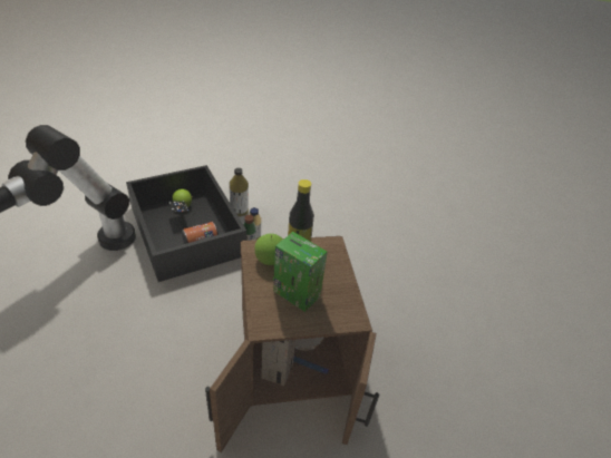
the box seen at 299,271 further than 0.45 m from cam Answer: Yes.
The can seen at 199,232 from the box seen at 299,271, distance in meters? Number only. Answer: 0.65
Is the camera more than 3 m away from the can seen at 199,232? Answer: No.
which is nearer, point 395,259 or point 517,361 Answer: point 517,361
